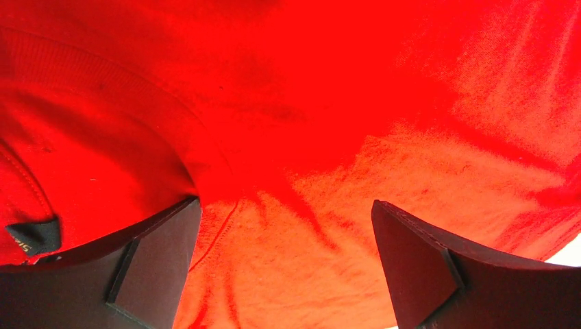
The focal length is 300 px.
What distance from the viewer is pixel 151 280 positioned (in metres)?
0.095

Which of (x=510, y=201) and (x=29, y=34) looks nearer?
(x=29, y=34)

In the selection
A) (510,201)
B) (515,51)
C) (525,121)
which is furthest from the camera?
(510,201)

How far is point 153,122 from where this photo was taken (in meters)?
0.118

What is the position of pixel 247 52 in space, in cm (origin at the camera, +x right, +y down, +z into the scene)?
(-1.6, -4.3, 11.2)

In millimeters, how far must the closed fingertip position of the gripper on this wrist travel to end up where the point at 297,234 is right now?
50

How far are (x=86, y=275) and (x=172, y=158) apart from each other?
7.2 centimetres

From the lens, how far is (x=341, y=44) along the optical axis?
4.81 inches

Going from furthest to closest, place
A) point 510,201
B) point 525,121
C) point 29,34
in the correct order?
1. point 510,201
2. point 525,121
3. point 29,34

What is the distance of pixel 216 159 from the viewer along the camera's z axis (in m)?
0.138

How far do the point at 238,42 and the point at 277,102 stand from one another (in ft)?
0.101

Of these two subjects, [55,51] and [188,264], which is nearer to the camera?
[55,51]

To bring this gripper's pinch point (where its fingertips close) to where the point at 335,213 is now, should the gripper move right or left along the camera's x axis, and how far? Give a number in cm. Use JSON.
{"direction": "right", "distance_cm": 3.2}

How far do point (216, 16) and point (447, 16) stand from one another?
0.100 metres

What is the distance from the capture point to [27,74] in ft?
0.308

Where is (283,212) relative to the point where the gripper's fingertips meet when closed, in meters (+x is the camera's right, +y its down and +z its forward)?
(-0.001, 0.009, 0.023)

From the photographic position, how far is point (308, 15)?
0.111 meters

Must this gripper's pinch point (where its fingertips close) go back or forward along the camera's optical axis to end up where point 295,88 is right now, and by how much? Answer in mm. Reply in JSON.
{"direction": "back", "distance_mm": 21}

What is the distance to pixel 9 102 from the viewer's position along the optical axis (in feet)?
0.318

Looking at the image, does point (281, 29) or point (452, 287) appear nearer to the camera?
point (452, 287)

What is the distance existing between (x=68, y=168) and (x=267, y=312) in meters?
0.185

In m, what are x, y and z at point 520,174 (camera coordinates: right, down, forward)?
(0.189, 0.008, 0.241)

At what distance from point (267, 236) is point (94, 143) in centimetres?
10.8

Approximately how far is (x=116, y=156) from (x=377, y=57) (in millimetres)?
120

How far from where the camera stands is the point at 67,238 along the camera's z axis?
0.138m

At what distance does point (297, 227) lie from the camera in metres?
0.186

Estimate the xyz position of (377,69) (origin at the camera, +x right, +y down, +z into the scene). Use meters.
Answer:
(0.040, -0.044, 0.135)
